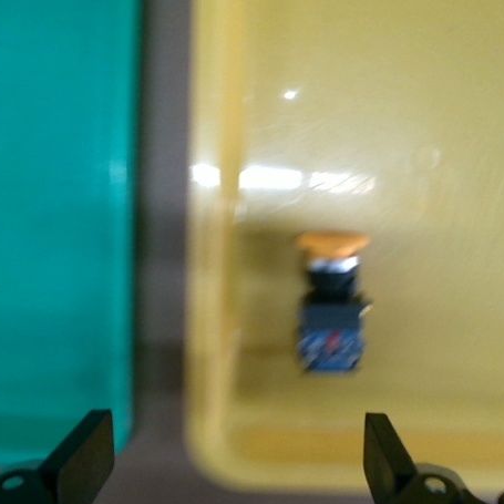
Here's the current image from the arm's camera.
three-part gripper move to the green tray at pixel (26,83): 12.8 cm left / 15.5 cm up / 9.8 cm forward
